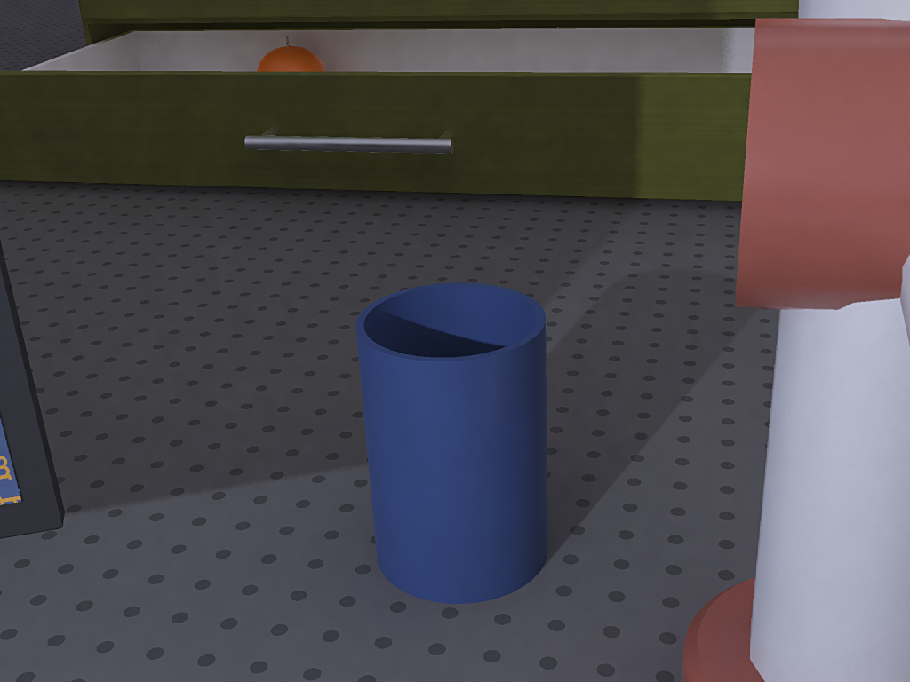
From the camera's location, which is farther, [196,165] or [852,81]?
[196,165]

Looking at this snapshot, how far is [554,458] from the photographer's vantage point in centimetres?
50.8

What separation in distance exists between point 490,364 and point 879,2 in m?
0.170

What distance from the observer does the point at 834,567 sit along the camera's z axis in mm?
290

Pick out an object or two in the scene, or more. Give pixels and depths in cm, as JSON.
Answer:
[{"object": "mug", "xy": [456, 439], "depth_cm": 38.6}]

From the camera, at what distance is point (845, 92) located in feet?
0.784

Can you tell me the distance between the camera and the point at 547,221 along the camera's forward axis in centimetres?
80.6

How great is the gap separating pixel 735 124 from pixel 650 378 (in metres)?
0.288

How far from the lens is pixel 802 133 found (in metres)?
0.239

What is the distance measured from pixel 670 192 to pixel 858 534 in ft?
1.832

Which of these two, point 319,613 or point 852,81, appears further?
point 319,613

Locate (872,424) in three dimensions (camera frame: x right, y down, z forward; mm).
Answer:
(103, 20, 269)

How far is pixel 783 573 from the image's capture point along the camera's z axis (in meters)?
0.304

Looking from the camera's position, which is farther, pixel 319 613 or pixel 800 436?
pixel 319 613

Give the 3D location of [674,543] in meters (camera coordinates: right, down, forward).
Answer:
(0.089, 0.083, 0.445)

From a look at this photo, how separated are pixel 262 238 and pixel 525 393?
17.79 inches

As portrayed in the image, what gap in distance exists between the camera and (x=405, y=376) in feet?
1.244

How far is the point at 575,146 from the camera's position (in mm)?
816
